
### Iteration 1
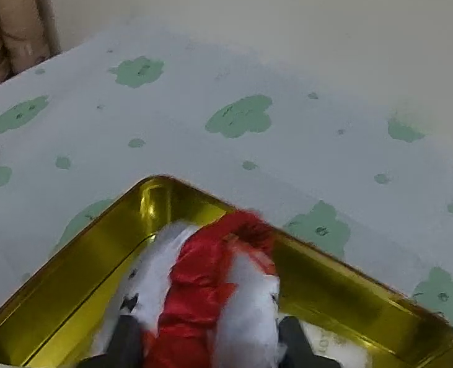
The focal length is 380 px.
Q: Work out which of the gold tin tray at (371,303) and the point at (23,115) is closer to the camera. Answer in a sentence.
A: Out of the gold tin tray at (371,303) and the point at (23,115), closest to the camera is the gold tin tray at (371,303).

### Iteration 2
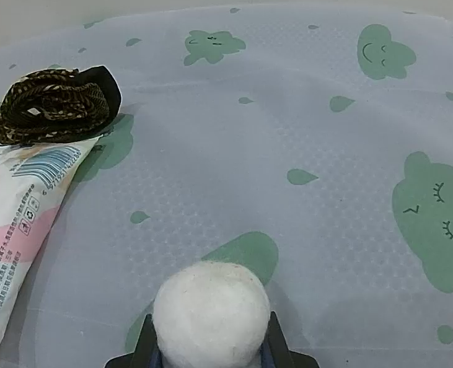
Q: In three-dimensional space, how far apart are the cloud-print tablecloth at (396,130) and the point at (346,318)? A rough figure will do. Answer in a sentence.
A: The point at (346,318) lies at a distance from the cloud-print tablecloth at (396,130) of about 11 cm.
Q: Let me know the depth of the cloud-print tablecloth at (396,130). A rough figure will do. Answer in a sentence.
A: The distance from the camera to the cloud-print tablecloth at (396,130) is 19 cm.
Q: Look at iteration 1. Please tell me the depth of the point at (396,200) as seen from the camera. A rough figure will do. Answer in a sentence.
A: The point at (396,200) has a depth from the camera of 26 cm.

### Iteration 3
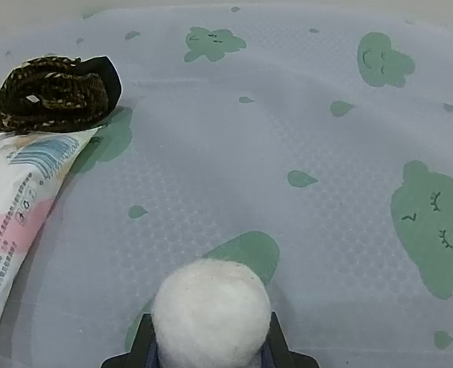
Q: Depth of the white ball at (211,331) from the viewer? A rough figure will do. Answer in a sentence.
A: Seen from the camera, the white ball at (211,331) lies at a depth of 9 cm.
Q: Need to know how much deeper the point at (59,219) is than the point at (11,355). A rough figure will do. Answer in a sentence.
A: Subtracting the depth of the point at (11,355) from that of the point at (59,219) gives 5 cm.

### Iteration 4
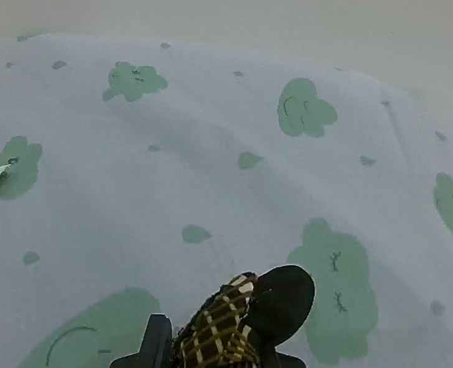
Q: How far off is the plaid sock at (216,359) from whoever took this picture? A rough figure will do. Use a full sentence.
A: The camera's distance to the plaid sock at (216,359) comes out to 8 cm.
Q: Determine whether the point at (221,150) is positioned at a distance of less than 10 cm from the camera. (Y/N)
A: N.

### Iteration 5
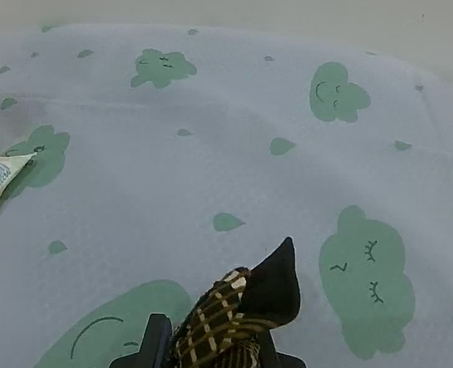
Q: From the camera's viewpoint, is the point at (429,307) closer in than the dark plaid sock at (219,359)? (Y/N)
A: N.
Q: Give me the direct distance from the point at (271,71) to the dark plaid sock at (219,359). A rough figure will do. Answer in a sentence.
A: The distance separating the point at (271,71) and the dark plaid sock at (219,359) is roughly 23 cm.
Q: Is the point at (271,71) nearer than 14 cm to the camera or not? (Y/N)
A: N.
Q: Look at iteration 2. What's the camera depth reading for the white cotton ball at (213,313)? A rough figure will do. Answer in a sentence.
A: The image puts the white cotton ball at (213,313) at a depth of 9 cm.
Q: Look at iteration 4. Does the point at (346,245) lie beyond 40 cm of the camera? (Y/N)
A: N.
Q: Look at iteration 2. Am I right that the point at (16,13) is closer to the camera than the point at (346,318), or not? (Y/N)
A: N.
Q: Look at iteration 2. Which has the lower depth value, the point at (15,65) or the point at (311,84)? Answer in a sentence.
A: From the camera's viewpoint, the closer of the point at (15,65) and the point at (311,84) is the point at (311,84).
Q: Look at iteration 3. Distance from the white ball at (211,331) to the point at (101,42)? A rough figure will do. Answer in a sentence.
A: Measured point to point, the point at (101,42) and the white ball at (211,331) are 28 cm apart.
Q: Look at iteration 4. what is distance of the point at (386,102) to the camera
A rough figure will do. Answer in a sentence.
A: The point at (386,102) appears at a camera distance of 30 cm.
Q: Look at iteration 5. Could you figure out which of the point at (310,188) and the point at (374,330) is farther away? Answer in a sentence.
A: Comparing how far the point at (310,188) and the point at (374,330) are from the camera, the farther is the point at (310,188).
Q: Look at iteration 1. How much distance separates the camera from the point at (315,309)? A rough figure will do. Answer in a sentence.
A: The camera sees the point at (315,309) at a depth of 19 cm.
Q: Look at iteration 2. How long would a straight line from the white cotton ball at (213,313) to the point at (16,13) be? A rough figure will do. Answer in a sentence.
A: The actual distance between the white cotton ball at (213,313) and the point at (16,13) is close to 41 cm.
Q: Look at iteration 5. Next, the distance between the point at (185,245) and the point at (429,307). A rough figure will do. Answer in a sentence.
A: The distance of the point at (185,245) from the point at (429,307) is about 11 cm.
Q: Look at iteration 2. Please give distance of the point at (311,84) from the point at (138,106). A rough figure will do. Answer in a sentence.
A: Measured in 3D, the distance from the point at (311,84) to the point at (138,106) is 11 cm.
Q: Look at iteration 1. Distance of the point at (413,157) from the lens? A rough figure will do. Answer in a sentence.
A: The range from the camera to the point at (413,157) is 29 cm.
